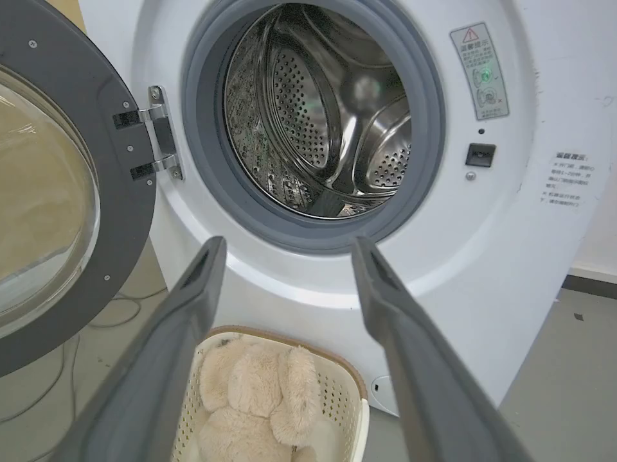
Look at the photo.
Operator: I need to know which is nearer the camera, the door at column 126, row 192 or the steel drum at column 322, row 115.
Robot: The door.
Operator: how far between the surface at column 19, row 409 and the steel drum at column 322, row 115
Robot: 89.6cm.
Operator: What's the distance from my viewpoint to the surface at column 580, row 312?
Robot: 78.0cm.
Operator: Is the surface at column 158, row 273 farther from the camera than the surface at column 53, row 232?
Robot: Yes.
